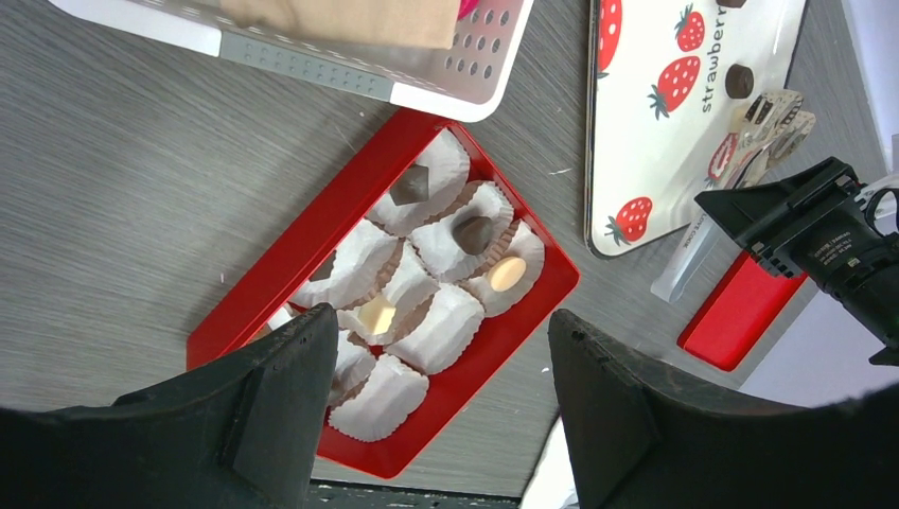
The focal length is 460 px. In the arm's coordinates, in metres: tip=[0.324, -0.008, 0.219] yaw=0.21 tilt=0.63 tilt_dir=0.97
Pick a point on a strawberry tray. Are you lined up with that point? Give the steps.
Strawberry tray: pixel (688, 57)
Where the gripper would land if lowered straight down: (306, 168)
Error right in the picture ≈ 0.352 m
Error up in the picture ≈ 0.063 m
Picture right, in the arm's axes = (cos(yaw), sin(yaw)) = (cos(0.21), sin(0.21)) = (0.978, 0.208)
Picture up, in the arm's axes = (-sin(yaw), cos(yaw)) = (-0.208, 0.978)
Move = error right * picture right + error up * picture up = 0.352 * (0.978, 0.208) + 0.063 * (-0.208, 0.978) = (0.331, 0.135) m
New position = tip + move = (0.324, -0.008) + (0.331, 0.135) = (0.655, 0.127) m
Length of the move = sqrt(0.331^2 + 0.135^2) = 0.357 m
Lined up (within 0.02 m)? 0.357 >= 0.02, so no
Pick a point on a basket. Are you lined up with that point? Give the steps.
Basket: pixel (435, 73)
Where the gripper would land if lowered straight down: (306, 168)
Error right in the picture ≈ 0.085 m
Error up in the picture ≈ 0.059 m
Picture right, in the arm's axes = (cos(yaw), sin(yaw)) = (cos(0.21), sin(0.21)) = (0.978, 0.208)
Picture up, in the arm's axes = (-sin(yaw), cos(yaw)) = (-0.208, 0.978)
Move = error right * picture right + error up * picture up = 0.085 * (0.978, 0.208) + 0.059 * (-0.208, 0.978) = (0.071, 0.075) m
New position = tip + move = (0.324, -0.008) + (0.071, 0.075) = (0.395, 0.067) m
Length of the move = sqrt(0.071^2 + 0.075^2) = 0.103 m
Lined up (within 0.02 m)? 0.103 >= 0.02, so no
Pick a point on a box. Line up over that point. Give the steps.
Box: pixel (269, 283)
Where the gripper would land if lowered straight down: (306, 168)
Error right in the picture ≈ -0.040 m
Error up in the picture ≈ -0.062 m
Picture right, in the arm's axes = (cos(yaw), sin(yaw)) = (cos(0.21), sin(0.21)) = (0.978, 0.208)
Picture up, in the arm's axes = (-sin(yaw), cos(yaw)) = (-0.208, 0.978)
Move = error right * picture right + error up * picture up = -0.040 * (0.978, 0.208) + (-0.062) * (-0.208, 0.978) = (-0.026, -0.069) m
New position = tip + move = (0.324, -0.008) + (-0.026, -0.069) = (0.298, -0.077) m
Length of the move = sqrt((-0.026)^2 + (-0.069)^2) = 0.074 m
Lined up before moving (within 0.02 m)? 0.074 >= 0.02, so no
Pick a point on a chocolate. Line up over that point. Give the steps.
Chocolate: pixel (473, 232)
Where the gripper would land if lowered straight down: (306, 168)
Error right in the picture ≈ 0.121 m
Error up in the picture ≈ -0.065 m
Picture right, in the arm's axes = (cos(yaw), sin(yaw)) = (cos(0.21), sin(0.21)) = (0.978, 0.208)
Picture up, in the arm's axes = (-sin(yaw), cos(yaw)) = (-0.208, 0.978)
Move = error right * picture right + error up * picture up = 0.121 * (0.978, 0.208) + (-0.065) * (-0.208, 0.978) = (0.132, -0.038) m
New position = tip + move = (0.324, -0.008) + (0.132, -0.038) = (0.456, -0.046) m
Length of the move = sqrt(0.132^2 + (-0.038)^2) = 0.137 m
Lined up before moving (within 0.02 m)? 0.137 >= 0.02, so no
